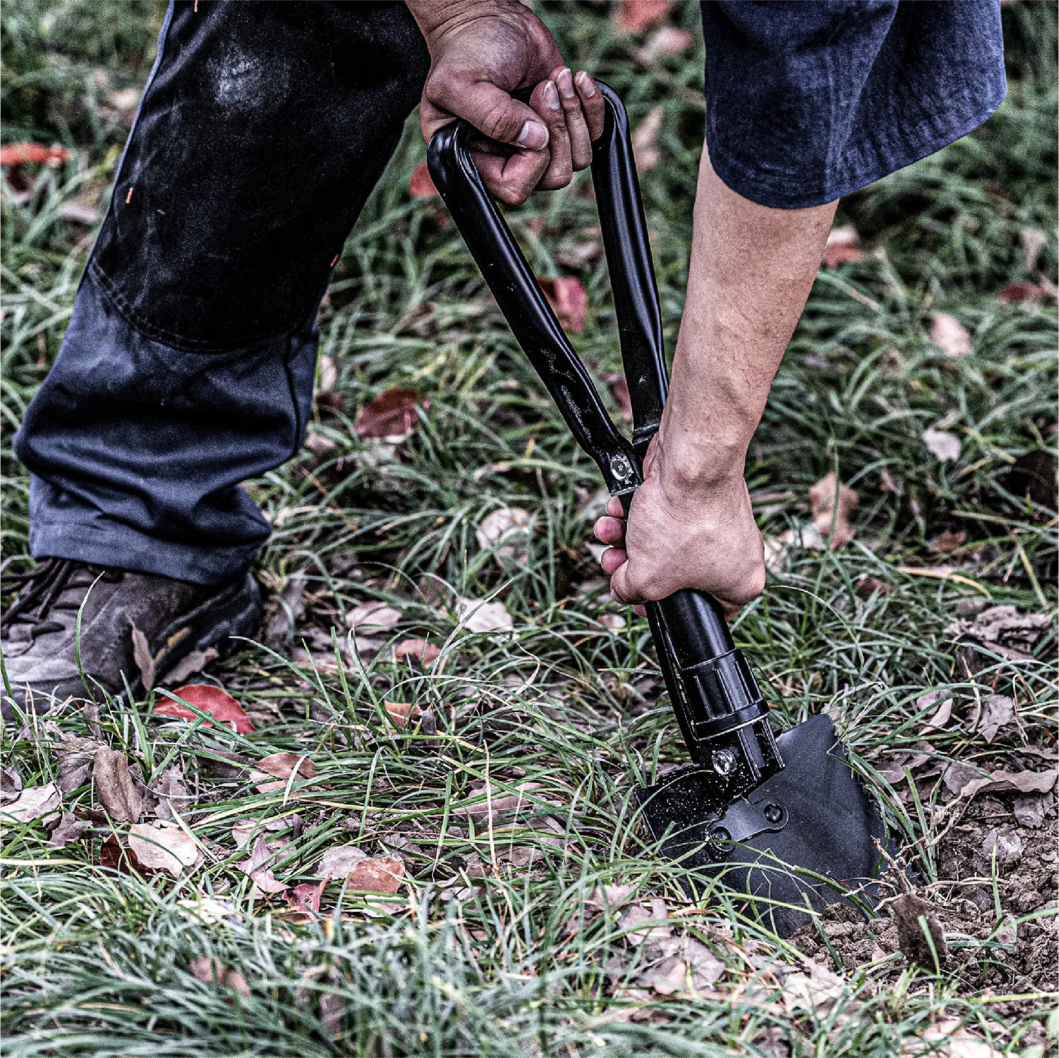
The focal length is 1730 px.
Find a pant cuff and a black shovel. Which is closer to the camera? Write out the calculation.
Pant cuff: pixel (138, 551), depth ≈ 130.6 cm
Black shovel: pixel (714, 688), depth ≈ 110.7 cm
Comparison: 110.7 < 130.6
Closer: black shovel
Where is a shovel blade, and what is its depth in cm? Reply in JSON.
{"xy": [776, 828], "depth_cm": 110.0}
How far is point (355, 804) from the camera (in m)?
1.15
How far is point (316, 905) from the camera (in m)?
1.07
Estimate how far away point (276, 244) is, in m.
1.24
